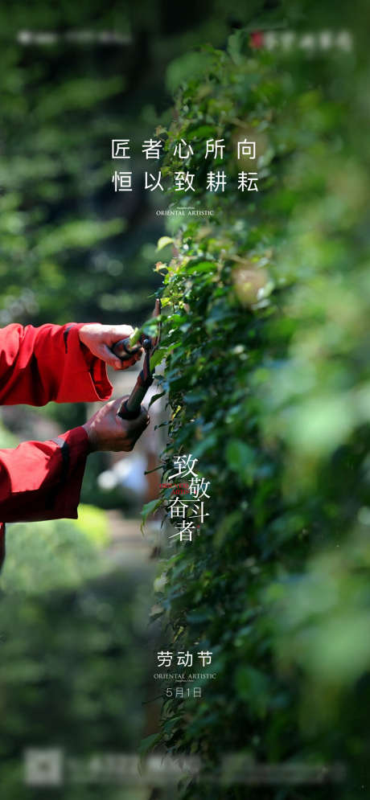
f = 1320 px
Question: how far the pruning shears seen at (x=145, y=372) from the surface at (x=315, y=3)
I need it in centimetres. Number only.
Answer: 97.6

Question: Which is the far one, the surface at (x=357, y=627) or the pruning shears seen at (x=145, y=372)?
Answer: pruning shears seen at (x=145, y=372)

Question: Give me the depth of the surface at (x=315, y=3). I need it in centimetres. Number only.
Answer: 156.1

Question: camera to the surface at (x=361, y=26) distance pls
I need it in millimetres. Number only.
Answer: 1522

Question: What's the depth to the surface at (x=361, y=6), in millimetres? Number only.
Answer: 1518

